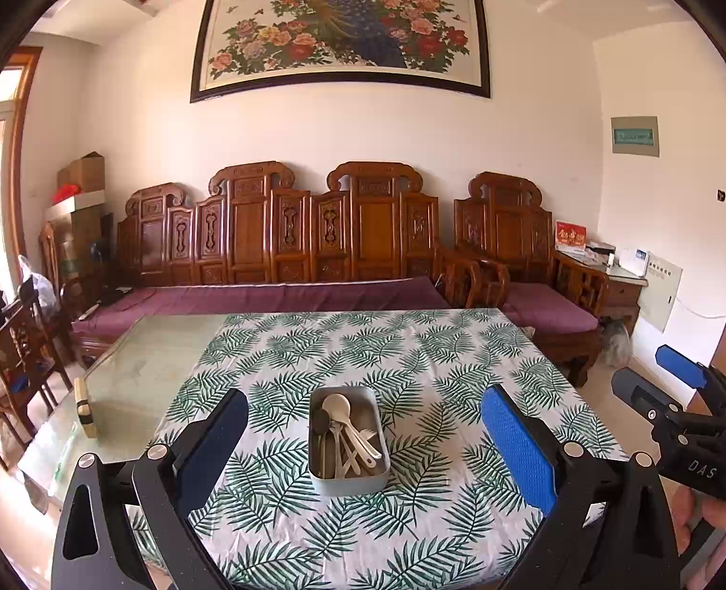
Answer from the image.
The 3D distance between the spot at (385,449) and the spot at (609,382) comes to 1.7m.
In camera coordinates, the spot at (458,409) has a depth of 0.6m.
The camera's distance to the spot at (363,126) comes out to 1.4m.
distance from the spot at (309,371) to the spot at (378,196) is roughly 1.1m
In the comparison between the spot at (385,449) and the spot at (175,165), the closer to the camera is the spot at (385,449).
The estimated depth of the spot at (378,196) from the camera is 1.5m.
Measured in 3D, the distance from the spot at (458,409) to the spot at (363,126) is 1.5m.
